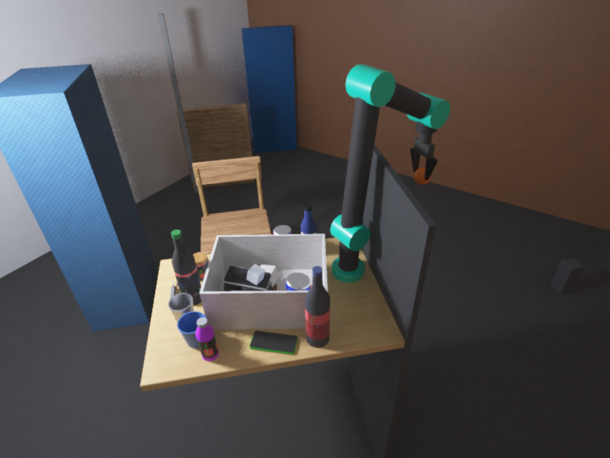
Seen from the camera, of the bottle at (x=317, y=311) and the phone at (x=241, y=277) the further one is the phone.
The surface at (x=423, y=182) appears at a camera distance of 154 cm.
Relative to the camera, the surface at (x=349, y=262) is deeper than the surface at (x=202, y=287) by 21 cm.
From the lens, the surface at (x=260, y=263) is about 158 cm away.
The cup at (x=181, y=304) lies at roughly 139 cm from the camera.
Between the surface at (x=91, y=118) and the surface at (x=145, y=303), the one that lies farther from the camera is the surface at (x=145, y=303).
